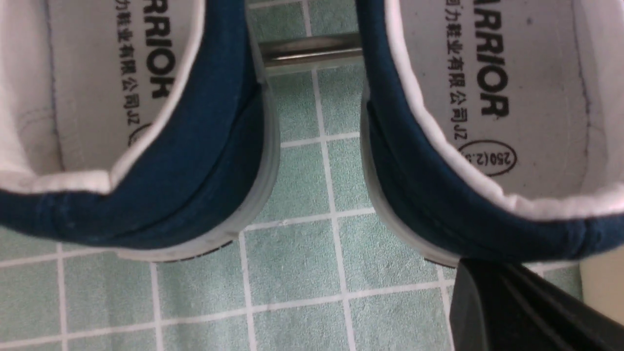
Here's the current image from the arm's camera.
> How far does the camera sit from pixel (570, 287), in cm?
21.1
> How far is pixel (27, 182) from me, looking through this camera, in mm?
77
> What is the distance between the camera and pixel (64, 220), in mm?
74
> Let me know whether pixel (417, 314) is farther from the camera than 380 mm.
no
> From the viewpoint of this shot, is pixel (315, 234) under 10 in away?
yes
